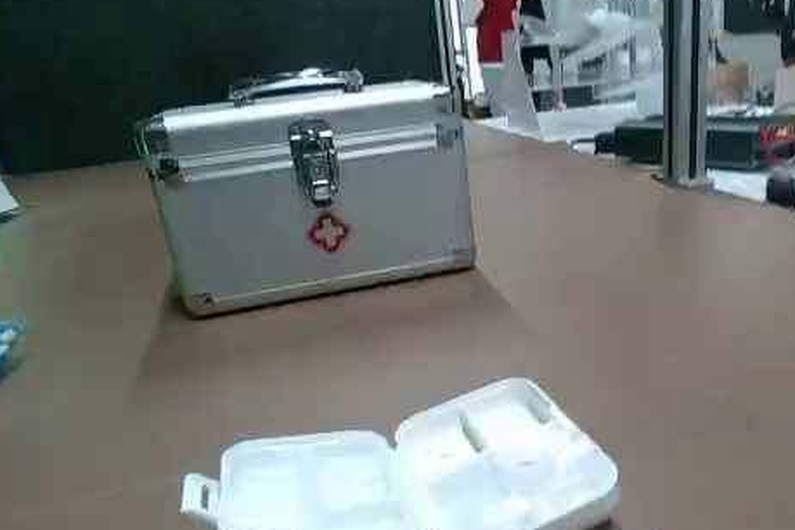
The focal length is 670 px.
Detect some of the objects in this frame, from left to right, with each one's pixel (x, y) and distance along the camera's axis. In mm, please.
silver first aid case: [260, 201], 524 mm
cardboard box: [728, 84], 1642 mm

